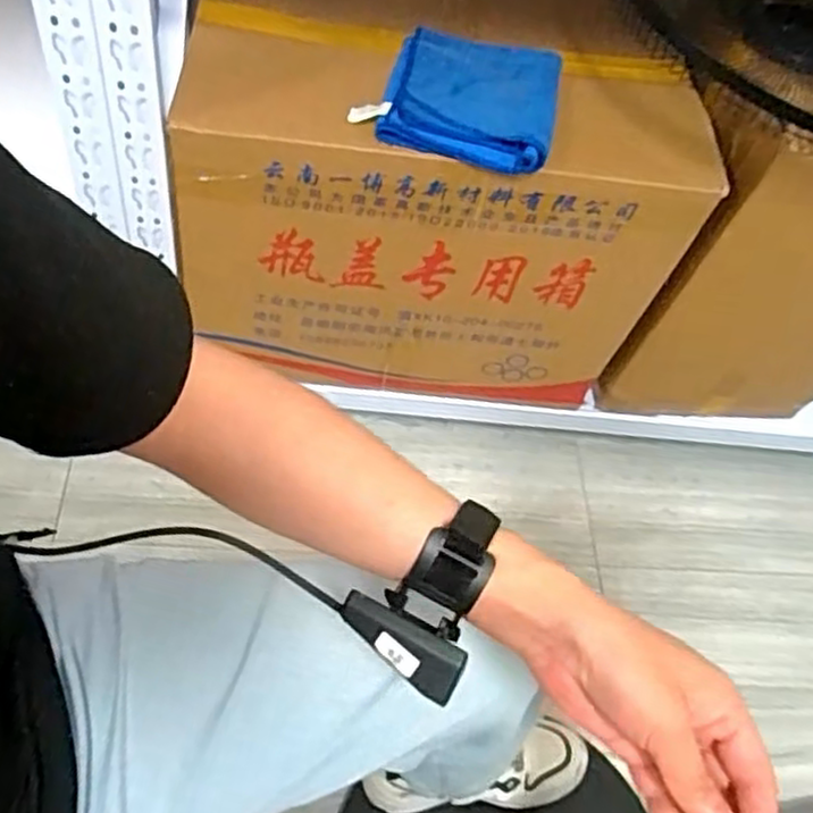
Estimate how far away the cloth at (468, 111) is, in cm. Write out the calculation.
Opposite edges: (349, 110), (550, 150)
Physical span ≈ 21.5 cm
Apparent span = √((550 - 349)² + (150 - 110)²) = 205 px
Focal length ≈ 790 px
Distance = focal length × physical span / apparent span = 790 × 21.5 / 205 = 82.9 cm
